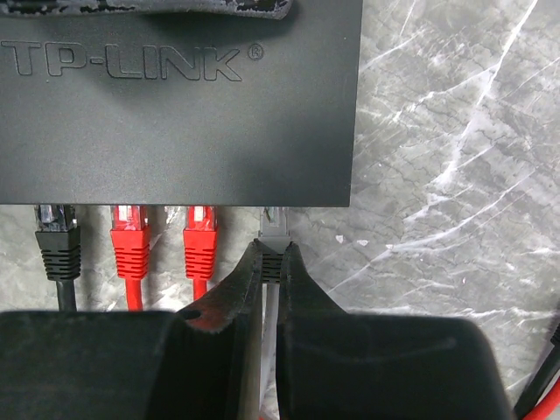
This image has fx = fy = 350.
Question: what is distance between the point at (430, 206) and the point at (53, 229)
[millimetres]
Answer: Roughly 160 millimetres.

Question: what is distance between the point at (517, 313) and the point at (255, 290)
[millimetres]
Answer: Roughly 155 millimetres.

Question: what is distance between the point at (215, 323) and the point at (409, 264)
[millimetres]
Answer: Roughly 123 millimetres.

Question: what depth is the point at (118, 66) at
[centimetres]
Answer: Roughly 11.3 centimetres.

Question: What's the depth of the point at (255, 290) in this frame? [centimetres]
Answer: Roughly 9.2 centimetres.

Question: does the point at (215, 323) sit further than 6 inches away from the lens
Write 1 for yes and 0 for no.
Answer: 0

